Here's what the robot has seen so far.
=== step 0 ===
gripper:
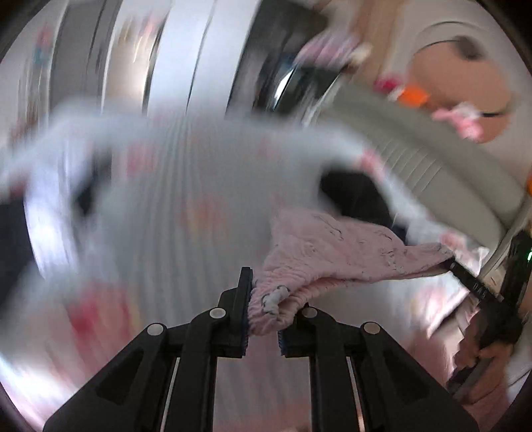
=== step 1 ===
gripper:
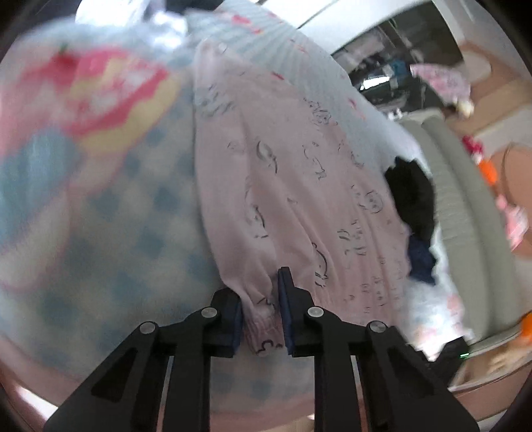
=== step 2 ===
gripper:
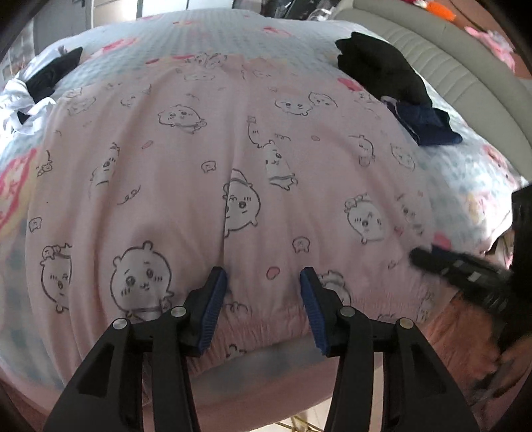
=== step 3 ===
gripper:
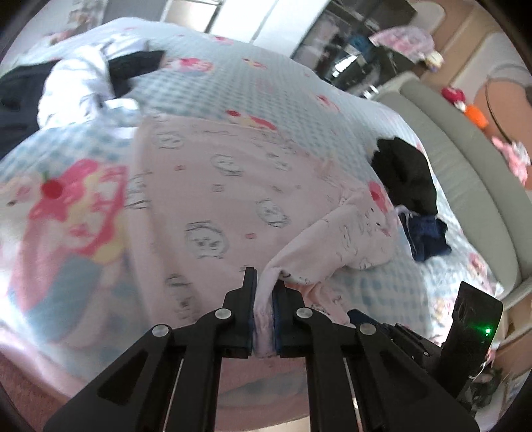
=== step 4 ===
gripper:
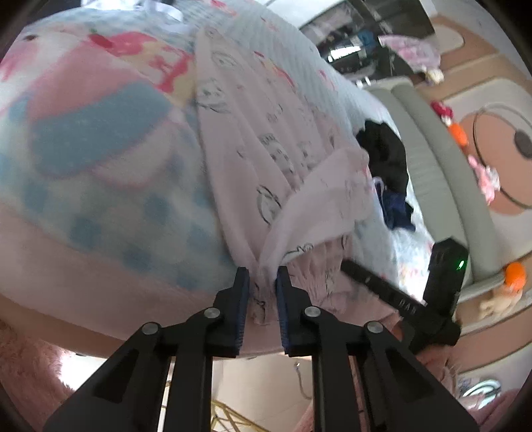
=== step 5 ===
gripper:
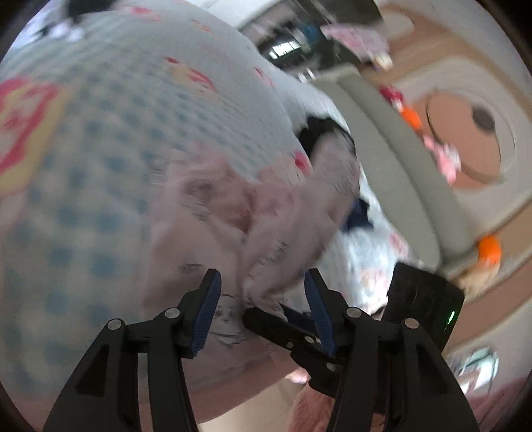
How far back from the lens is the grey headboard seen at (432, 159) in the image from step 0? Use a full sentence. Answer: The grey headboard seen at (432, 159) in the image from step 0 sits 70.8 centimeters from the camera.
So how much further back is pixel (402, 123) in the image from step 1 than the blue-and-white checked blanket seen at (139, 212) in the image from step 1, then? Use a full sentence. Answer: Depth-wise, pixel (402, 123) in the image from step 1 exceeds the blue-and-white checked blanket seen at (139, 212) in the image from step 1 by 101.6 centimeters.
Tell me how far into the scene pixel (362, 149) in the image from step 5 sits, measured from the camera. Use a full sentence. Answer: The camera sees pixel (362, 149) in the image from step 5 at a depth of 94.6 centimeters.
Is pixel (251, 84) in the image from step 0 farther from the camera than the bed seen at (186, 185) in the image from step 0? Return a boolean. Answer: True
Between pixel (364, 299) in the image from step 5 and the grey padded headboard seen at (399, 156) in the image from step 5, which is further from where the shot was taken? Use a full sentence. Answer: When the grey padded headboard seen at (399, 156) in the image from step 5 and pixel (364, 299) in the image from step 5 are compared by camera distance, the farther is the grey padded headboard seen at (399, 156) in the image from step 5.
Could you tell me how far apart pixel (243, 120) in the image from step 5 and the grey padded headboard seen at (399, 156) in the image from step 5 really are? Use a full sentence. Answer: The actual distance between pixel (243, 120) in the image from step 5 and the grey padded headboard seen at (399, 156) in the image from step 5 is close to 97.9 centimeters.
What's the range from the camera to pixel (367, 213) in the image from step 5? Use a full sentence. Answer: The z-distance from the camera to pixel (367, 213) in the image from step 5 is 58.0 centimeters.
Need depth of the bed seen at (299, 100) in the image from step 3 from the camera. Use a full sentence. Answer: The depth of the bed seen at (299, 100) in the image from step 3 is 60.0 centimeters.
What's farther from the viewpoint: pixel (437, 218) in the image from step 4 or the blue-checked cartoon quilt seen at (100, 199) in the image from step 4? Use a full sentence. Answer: Looking at pixel (437, 218) in the image from step 4 and the blue-checked cartoon quilt seen at (100, 199) in the image from step 4, the one further back is pixel (437, 218) in the image from step 4.
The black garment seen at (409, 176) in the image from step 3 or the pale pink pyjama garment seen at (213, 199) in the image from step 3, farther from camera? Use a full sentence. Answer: Out of the black garment seen at (409, 176) in the image from step 3 and the pale pink pyjama garment seen at (213, 199) in the image from step 3, the one further from the camera is the black garment.
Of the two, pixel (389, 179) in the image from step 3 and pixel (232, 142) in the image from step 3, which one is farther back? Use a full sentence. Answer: Ranking pixel (389, 179) in the image from step 3 and pixel (232, 142) in the image from step 3 by depth, the farther comes out as pixel (389, 179) in the image from step 3.
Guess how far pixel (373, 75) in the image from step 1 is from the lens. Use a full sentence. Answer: The distance from the camera to pixel (373, 75) in the image from step 1 is 138.2 centimeters.
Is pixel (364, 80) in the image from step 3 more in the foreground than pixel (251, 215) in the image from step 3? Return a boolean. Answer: False
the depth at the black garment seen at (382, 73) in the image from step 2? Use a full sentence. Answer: Along the camera's viewing axis, the black garment seen at (382, 73) in the image from step 2 is 31.9 centimeters out.
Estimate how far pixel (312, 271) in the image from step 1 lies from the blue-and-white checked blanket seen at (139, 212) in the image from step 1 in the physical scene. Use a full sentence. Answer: The blue-and-white checked blanket seen at (139, 212) in the image from step 1 and pixel (312, 271) in the image from step 1 sit about 12.0 centimeters from each other.
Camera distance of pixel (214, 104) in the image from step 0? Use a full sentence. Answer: Pixel (214, 104) in the image from step 0 has a depth from the camera of 170.9 centimeters.
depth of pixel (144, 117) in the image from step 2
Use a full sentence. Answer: Pixel (144, 117) in the image from step 2 sits 14.4 centimeters from the camera.
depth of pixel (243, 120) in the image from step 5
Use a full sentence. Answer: The picture puts pixel (243, 120) in the image from step 5 at a depth of 32.4 centimeters.
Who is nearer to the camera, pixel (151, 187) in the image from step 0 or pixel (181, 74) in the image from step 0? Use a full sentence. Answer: Looking at pixel (151, 187) in the image from step 0 and pixel (181, 74) in the image from step 0, what sits nearer the lens is pixel (151, 187) in the image from step 0.
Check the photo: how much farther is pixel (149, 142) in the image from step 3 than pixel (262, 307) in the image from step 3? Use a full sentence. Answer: Depth-wise, pixel (149, 142) in the image from step 3 exceeds pixel (262, 307) in the image from step 3 by 13.3 centimeters.
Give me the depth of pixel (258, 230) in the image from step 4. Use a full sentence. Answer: Judging by eye, pixel (258, 230) in the image from step 4 is 13.8 centimeters from the camera.
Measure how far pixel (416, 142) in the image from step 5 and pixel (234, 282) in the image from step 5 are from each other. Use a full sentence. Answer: The Euclidean distance from pixel (416, 142) in the image from step 5 to pixel (234, 282) in the image from step 5 measures 122.0 centimeters.
